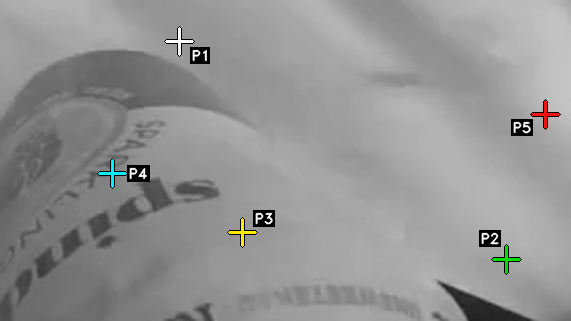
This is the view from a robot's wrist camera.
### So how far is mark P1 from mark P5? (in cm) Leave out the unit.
11.3

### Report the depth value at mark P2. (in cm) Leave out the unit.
23.0

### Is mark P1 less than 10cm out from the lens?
no

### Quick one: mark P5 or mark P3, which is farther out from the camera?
mark P5

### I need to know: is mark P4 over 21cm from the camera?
no

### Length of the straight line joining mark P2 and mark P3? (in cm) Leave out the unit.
17.4

